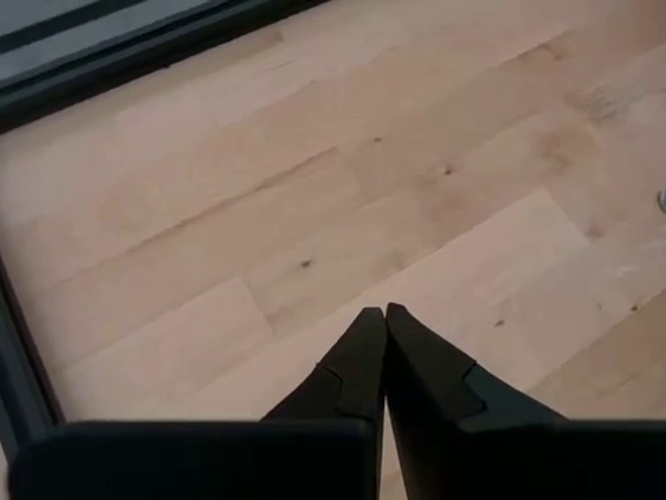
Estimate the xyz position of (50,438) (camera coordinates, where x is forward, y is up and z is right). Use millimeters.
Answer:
(35, -15, -22)

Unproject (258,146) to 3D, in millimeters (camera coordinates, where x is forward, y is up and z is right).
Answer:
(293, 67, -48)

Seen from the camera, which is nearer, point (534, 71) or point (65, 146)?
point (65, 146)

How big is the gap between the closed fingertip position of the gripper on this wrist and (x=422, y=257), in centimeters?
16.6

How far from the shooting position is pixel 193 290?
0.26m

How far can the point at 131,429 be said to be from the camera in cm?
3.5

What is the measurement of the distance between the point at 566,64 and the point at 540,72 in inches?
0.93

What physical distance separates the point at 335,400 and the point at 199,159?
0.25 metres

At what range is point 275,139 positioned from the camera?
0.30 meters

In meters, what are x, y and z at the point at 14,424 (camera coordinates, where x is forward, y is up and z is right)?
(0.212, -0.082, -0.150)

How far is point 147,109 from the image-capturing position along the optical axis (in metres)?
0.30

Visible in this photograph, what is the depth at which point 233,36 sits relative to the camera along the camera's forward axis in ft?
1.06

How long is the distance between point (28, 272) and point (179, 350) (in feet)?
0.33

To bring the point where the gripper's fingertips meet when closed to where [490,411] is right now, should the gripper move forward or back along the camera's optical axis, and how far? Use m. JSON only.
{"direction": "back", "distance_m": 0.050}

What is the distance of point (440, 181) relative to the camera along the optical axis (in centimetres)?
28.9

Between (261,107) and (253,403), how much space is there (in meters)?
0.19

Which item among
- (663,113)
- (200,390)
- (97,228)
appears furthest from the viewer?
(663,113)

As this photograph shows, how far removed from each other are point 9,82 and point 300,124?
0.18 meters

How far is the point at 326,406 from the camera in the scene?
2.41 inches

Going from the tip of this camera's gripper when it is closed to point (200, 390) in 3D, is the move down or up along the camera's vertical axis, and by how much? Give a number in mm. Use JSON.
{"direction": "down", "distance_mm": 54}

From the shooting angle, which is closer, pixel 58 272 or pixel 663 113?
pixel 58 272

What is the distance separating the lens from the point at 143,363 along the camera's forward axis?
24.1 centimetres

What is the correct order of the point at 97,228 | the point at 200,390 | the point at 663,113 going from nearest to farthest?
the point at 200,390 → the point at 97,228 → the point at 663,113

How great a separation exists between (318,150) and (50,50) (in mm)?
188

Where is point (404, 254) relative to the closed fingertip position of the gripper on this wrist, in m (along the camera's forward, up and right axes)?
(0.160, 0.017, 0.030)

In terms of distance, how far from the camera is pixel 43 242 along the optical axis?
0.866 ft

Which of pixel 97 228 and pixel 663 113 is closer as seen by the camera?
pixel 97 228
